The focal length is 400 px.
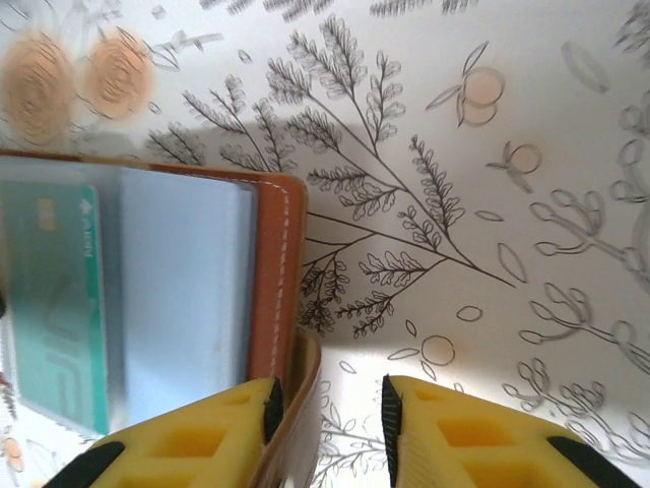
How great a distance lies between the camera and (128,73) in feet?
0.441

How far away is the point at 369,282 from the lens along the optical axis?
11.4cm

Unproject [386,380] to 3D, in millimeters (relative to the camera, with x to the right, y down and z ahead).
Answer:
(13, 31, 91)

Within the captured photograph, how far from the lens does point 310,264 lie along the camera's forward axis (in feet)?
0.393

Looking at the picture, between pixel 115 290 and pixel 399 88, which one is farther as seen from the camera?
pixel 115 290

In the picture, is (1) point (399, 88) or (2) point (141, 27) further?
(2) point (141, 27)

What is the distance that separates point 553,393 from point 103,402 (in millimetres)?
139

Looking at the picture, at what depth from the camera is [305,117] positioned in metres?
0.114

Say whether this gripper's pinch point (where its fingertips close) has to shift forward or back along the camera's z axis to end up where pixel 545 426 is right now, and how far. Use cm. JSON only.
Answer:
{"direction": "back", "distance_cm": 2.7}

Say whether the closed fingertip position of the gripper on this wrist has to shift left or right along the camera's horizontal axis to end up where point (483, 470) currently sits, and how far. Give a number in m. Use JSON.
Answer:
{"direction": "right", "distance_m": 0.022}

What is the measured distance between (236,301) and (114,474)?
51 millimetres

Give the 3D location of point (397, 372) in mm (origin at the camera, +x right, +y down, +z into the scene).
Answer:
(20, 37, 115)

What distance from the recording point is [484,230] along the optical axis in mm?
101

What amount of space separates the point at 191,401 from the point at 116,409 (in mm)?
38

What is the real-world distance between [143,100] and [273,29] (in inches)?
2.06

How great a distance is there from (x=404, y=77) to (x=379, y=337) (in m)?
0.071

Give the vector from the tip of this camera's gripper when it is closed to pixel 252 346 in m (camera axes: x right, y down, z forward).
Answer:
(-0.021, -0.008, 0.013)

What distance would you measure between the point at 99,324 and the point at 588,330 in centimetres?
14.2

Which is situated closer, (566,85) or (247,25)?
(566,85)

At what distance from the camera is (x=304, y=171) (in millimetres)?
117

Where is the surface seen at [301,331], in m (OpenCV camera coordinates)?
(-0.008, 0.027, 0.122)

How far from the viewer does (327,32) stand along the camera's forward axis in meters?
0.108

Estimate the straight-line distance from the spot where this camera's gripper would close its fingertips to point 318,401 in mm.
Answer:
28

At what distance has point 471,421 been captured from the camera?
0.071 m

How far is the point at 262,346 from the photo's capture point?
0.105 metres
